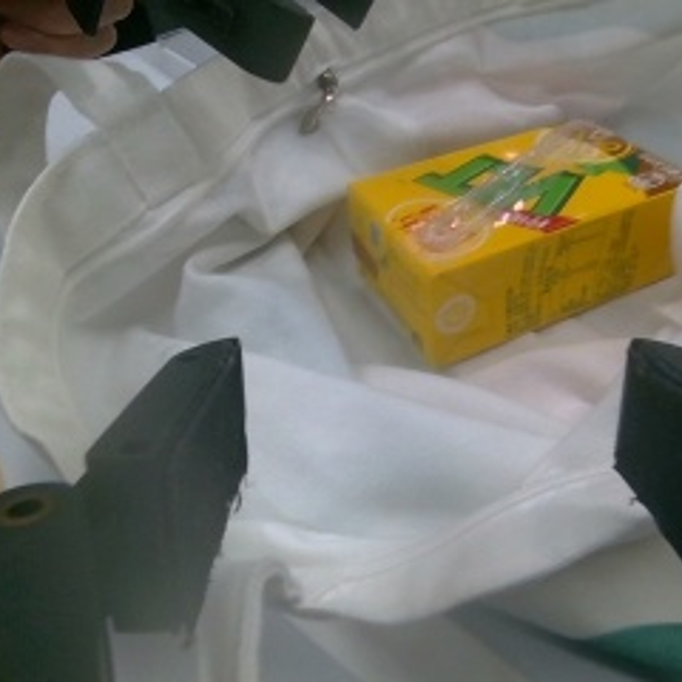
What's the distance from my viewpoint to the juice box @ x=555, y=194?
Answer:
Roughly 20.6 centimetres from the viewpoint.
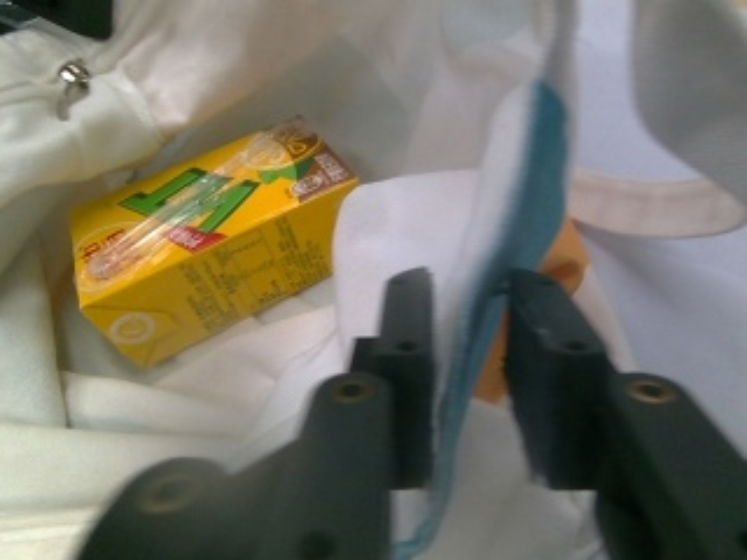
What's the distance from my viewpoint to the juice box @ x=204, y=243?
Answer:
Roughly 17.9 centimetres from the viewpoint.
